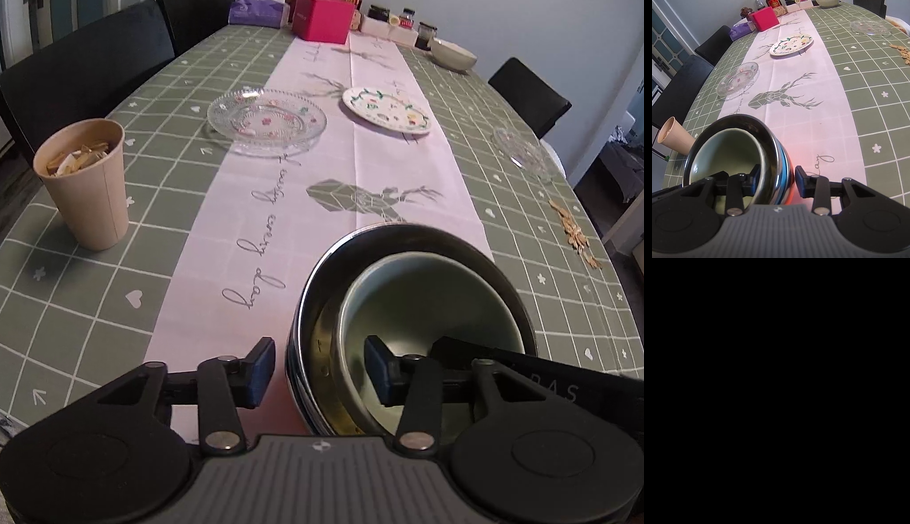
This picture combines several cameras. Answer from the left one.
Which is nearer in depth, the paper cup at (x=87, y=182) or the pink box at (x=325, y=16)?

paper cup

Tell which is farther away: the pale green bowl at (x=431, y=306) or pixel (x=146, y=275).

pixel (x=146, y=275)

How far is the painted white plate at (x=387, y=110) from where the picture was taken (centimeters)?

49

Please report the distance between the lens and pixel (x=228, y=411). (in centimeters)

7

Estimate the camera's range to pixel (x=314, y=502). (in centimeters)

4

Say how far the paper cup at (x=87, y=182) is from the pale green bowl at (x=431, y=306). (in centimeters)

23

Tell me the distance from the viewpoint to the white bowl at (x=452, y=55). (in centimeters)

77

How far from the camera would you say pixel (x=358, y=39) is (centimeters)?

82

